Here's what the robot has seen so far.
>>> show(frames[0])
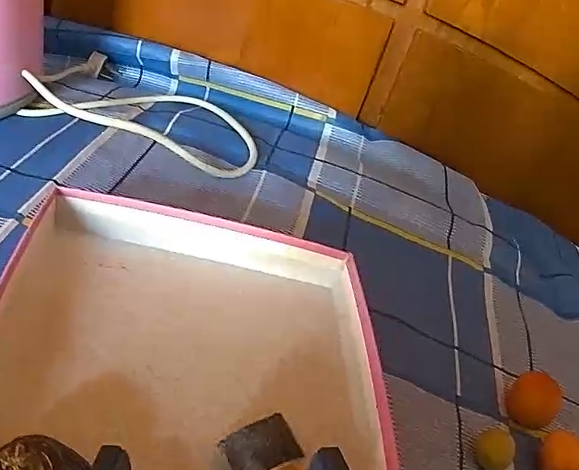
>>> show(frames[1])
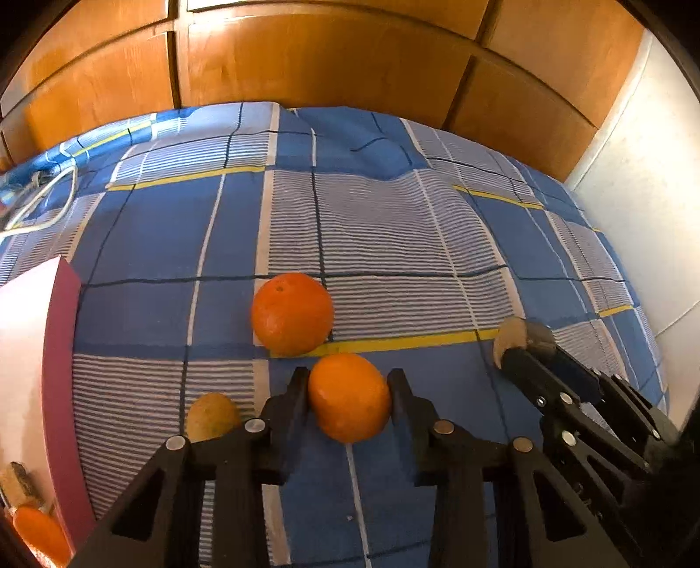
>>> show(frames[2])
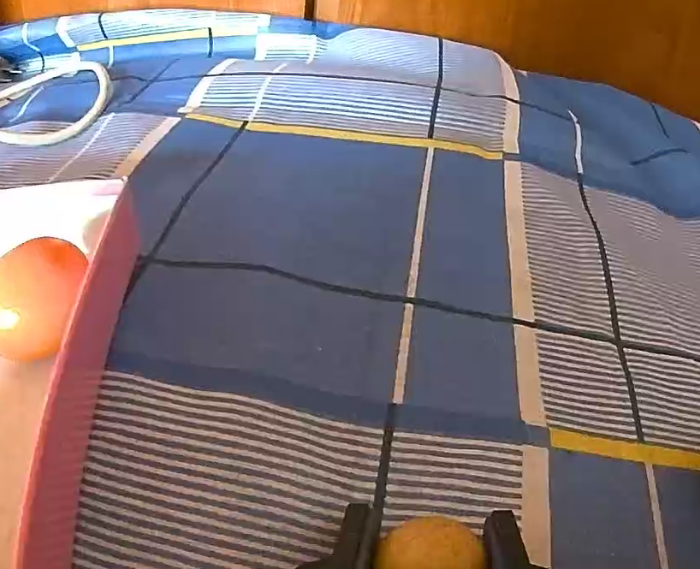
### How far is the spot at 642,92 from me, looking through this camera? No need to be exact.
35 cm.

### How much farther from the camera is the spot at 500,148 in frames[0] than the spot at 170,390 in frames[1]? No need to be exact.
41 cm.

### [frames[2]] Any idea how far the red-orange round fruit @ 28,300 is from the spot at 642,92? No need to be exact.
42 cm.

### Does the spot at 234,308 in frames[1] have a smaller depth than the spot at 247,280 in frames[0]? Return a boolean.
True

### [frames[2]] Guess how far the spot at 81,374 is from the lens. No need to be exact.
12 cm.

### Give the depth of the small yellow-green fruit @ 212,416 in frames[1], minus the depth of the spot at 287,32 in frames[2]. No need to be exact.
-27 cm.

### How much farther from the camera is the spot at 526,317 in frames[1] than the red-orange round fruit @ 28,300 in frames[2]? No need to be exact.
5 cm.

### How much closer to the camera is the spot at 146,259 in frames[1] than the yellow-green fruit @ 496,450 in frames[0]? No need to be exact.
11 cm.

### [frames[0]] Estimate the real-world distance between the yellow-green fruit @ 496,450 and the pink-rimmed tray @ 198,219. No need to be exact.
22 cm.

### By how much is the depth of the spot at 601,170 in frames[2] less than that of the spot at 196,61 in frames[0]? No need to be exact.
24 cm.

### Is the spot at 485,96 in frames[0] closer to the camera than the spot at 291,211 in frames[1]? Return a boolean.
False

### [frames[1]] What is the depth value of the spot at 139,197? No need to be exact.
17 cm.

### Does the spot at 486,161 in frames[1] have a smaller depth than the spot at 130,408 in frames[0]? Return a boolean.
False

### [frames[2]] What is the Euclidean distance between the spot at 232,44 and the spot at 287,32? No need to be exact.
4 cm.

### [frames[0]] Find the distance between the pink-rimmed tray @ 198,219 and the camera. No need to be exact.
29 cm.

